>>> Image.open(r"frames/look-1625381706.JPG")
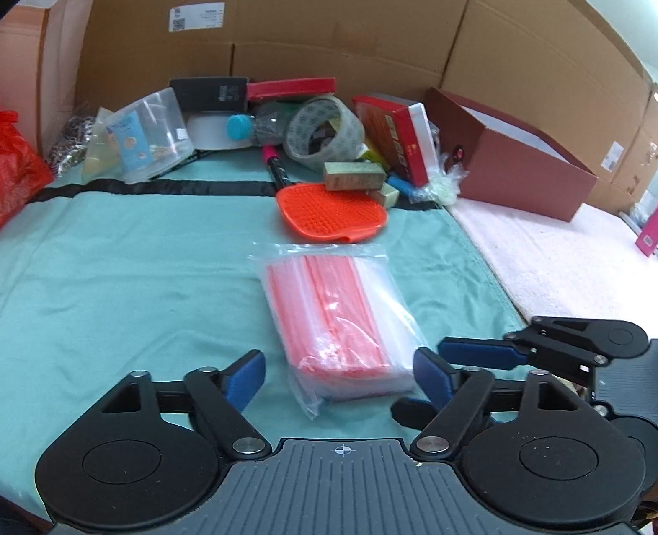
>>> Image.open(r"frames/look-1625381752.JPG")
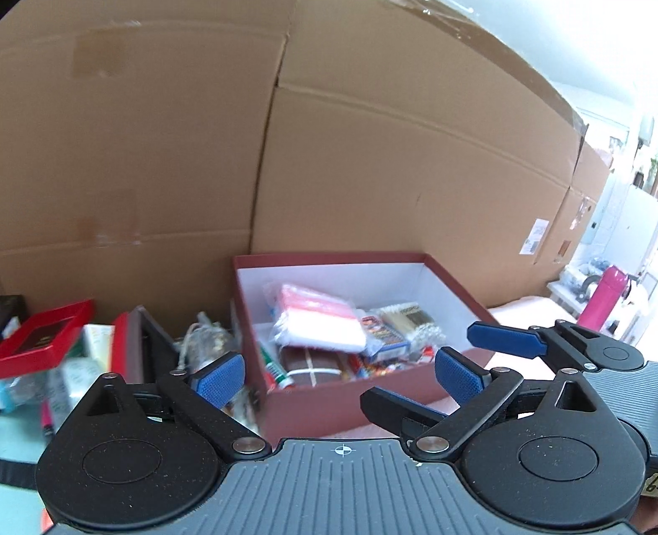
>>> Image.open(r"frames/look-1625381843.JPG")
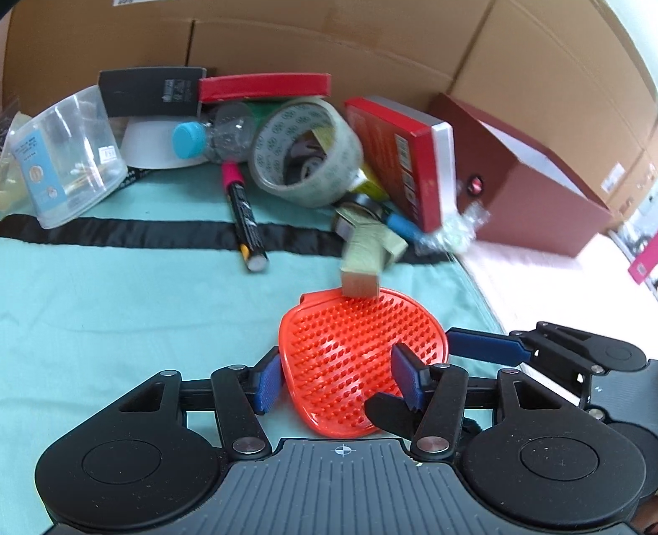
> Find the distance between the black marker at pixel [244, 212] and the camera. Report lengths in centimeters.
roughly 22.3 cm
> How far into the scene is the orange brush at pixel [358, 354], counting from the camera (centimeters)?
roughly 15.3 cm
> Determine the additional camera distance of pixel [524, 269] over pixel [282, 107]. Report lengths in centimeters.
roughly 6.6 cm
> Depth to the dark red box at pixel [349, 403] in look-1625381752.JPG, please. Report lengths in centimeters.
roughly 24.4 cm
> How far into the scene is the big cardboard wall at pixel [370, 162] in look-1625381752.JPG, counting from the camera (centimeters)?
roughly 33.6 cm
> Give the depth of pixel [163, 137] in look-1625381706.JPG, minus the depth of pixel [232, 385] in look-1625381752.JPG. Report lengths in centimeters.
15.0 cm
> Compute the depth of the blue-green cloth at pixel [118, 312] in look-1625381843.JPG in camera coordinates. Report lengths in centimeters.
roughly 15.2 cm
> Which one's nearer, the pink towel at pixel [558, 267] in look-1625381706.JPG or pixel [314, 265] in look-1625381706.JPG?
pixel [314, 265] in look-1625381706.JPG
